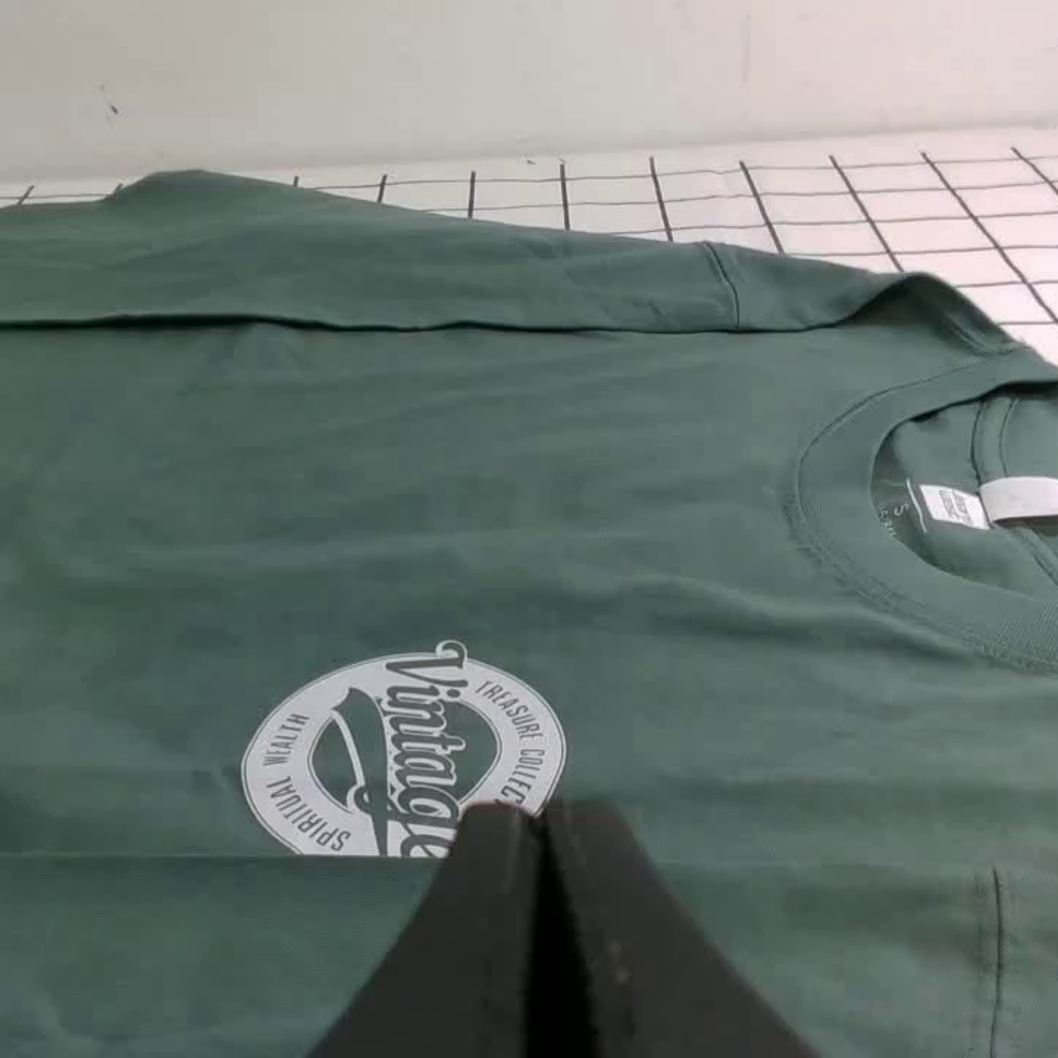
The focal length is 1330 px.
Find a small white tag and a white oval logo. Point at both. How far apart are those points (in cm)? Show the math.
Small white tag: at (951, 509), depth ≈ 40.8 cm
White oval logo: at (406, 754), depth ≈ 33.1 cm
Gap in the image plane ≈ 17.3 cm
Depth gap = 40.8 - 33.1 = 7.7 cm
Total distance = √(gap in the image plane² + depth gap²) = √(17.3² + 7.7²) = 18.9 cm
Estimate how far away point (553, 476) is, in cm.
43.5
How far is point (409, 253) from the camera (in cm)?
55.2
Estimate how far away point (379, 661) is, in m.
0.361
